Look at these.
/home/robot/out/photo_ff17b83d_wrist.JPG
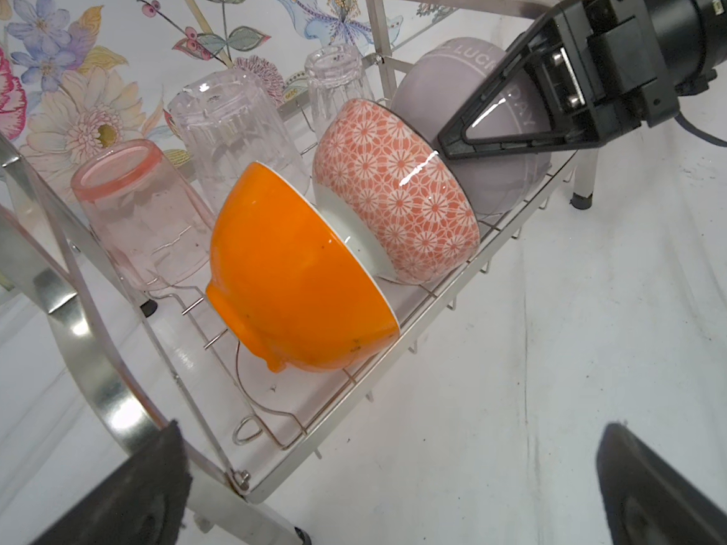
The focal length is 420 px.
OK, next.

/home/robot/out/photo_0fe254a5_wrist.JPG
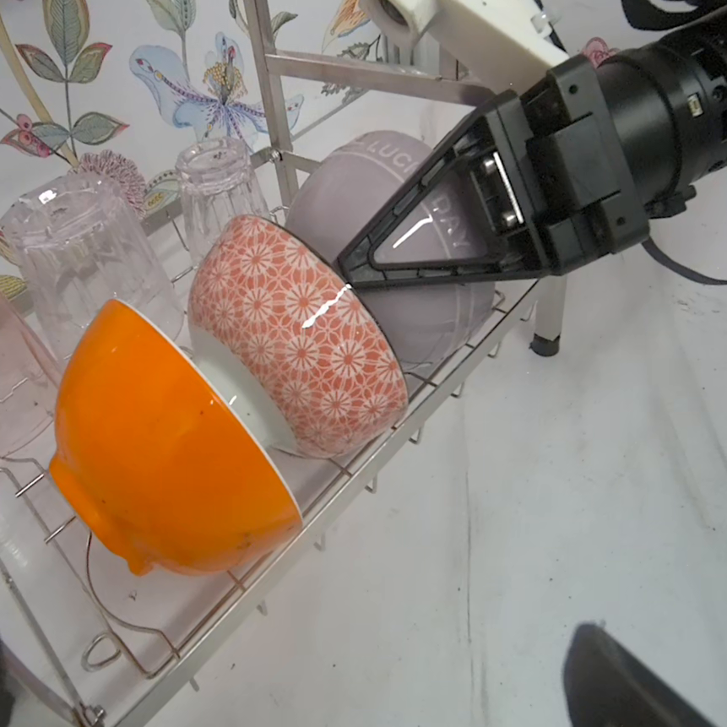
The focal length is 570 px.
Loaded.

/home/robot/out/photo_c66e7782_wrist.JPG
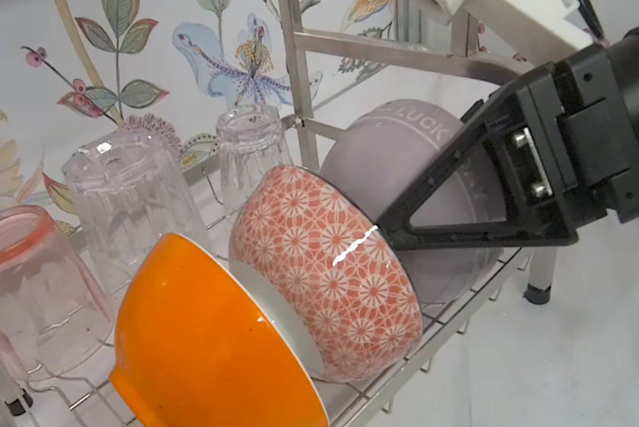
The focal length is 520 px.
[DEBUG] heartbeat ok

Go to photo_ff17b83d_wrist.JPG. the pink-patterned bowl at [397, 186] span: 0.102 m
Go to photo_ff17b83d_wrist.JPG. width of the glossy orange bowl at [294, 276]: 0.096 m
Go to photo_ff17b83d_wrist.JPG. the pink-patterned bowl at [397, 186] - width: 0.050 m
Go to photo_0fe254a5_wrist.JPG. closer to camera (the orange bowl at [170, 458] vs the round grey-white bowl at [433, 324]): The orange bowl
